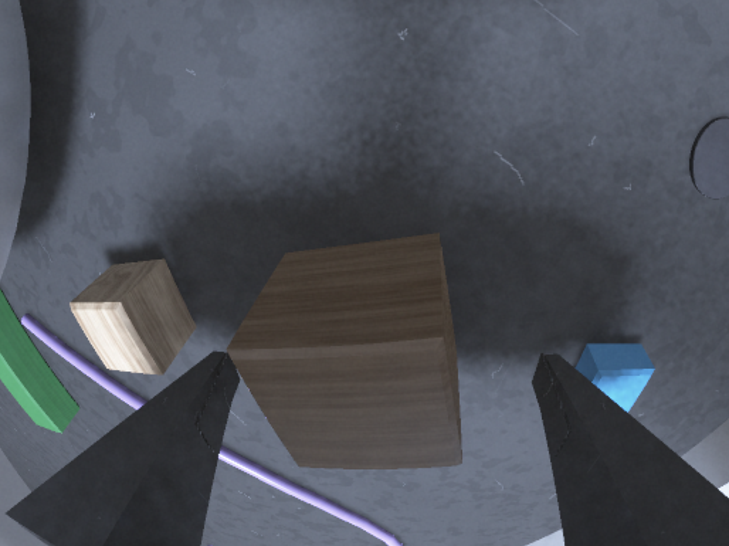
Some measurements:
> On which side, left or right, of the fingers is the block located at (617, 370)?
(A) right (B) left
A
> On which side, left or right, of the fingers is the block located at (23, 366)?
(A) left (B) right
A
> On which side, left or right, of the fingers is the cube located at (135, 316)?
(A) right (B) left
B
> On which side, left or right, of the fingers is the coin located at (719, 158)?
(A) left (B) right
B
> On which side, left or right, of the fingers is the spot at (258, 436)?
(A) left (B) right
A
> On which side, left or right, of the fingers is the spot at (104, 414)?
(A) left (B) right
A
